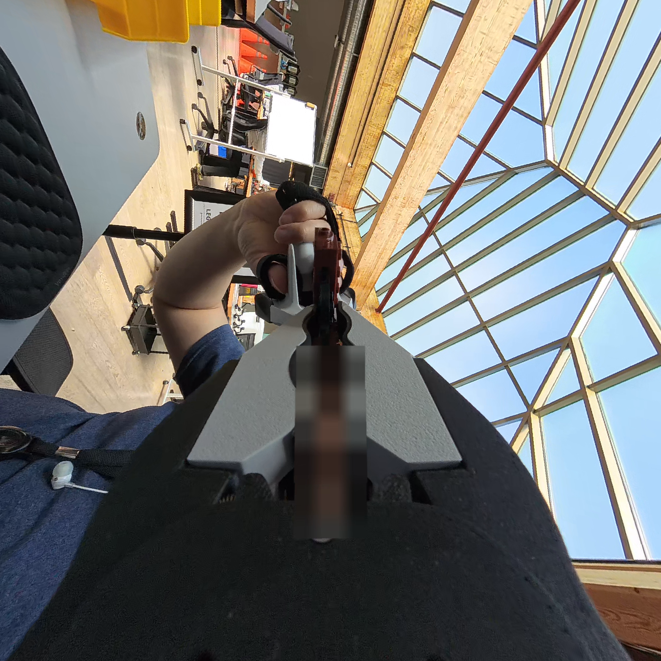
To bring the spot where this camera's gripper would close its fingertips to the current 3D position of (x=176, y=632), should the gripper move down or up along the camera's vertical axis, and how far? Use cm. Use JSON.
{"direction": "down", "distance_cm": 5.7}

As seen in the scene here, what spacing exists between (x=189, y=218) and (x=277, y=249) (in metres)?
0.65

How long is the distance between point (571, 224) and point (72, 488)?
21.708ft

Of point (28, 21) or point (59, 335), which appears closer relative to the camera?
point (28, 21)

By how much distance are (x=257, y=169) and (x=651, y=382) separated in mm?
5440

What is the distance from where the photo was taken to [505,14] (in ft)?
9.79

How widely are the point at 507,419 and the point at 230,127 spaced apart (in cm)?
592.8

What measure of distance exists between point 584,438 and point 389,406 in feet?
15.43

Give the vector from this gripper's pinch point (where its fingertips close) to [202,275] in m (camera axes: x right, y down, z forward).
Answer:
(-0.159, -0.054, 0.193)

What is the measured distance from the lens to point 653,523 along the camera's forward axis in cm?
239.2

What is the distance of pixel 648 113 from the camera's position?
367.8 cm

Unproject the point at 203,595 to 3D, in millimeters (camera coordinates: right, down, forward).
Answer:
(-19, 40, 42)

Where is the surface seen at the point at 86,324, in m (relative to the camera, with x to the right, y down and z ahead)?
(-1.430, -0.033, 1.628)

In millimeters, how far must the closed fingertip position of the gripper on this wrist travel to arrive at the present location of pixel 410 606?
125

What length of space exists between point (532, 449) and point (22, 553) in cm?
509.5

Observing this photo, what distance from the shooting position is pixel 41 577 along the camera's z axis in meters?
0.19

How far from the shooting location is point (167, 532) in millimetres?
49

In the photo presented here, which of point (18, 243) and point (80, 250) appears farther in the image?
point (80, 250)

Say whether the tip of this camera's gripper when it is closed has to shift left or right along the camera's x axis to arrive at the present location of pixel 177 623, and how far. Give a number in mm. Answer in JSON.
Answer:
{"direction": "left", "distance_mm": 21}

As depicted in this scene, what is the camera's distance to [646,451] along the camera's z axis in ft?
8.88

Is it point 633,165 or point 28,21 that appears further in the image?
point 633,165

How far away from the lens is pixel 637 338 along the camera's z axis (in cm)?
336.5

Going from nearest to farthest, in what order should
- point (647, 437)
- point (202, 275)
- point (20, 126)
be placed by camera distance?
point (20, 126)
point (202, 275)
point (647, 437)

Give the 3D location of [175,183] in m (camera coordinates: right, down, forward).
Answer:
(-1.652, -1.565, 2.948)

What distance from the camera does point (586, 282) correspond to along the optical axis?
14.545 ft

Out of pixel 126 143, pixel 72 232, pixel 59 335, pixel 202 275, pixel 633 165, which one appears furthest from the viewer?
pixel 633 165

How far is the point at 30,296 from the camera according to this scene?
0.724 feet
